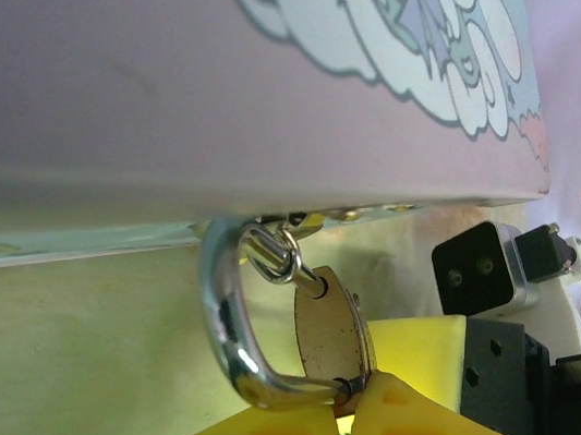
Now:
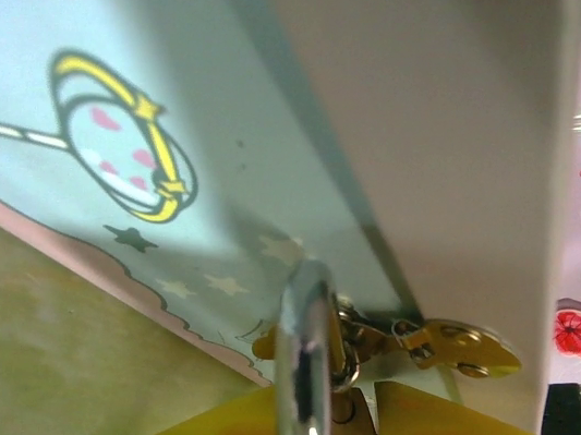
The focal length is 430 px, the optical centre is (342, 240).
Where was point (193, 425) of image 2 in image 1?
on the gripper
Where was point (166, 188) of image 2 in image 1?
out of view
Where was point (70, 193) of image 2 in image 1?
out of view
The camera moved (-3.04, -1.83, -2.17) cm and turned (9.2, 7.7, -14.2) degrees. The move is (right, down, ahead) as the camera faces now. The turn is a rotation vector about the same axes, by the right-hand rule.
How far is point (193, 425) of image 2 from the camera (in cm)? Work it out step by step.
Match in image 1: it moves with the camera, so can't triangulate
Depth ~ 6.9 cm
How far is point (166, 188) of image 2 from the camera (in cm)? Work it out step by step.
Match in image 1: out of view, so can't triangulate
Depth ~ 6.2 cm
